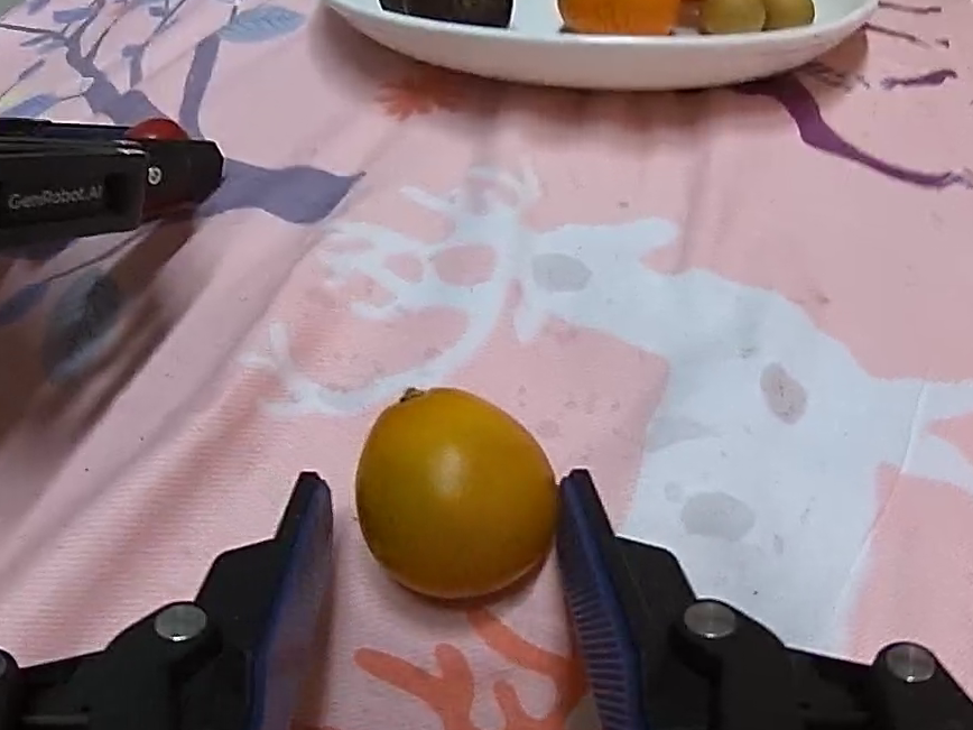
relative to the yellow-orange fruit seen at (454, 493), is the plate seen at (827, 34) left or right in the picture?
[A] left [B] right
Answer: B
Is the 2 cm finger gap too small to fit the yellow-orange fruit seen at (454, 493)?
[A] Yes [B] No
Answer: A
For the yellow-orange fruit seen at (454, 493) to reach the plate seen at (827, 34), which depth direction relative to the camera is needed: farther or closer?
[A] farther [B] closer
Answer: A
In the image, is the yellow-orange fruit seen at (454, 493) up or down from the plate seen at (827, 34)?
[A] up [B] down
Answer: B
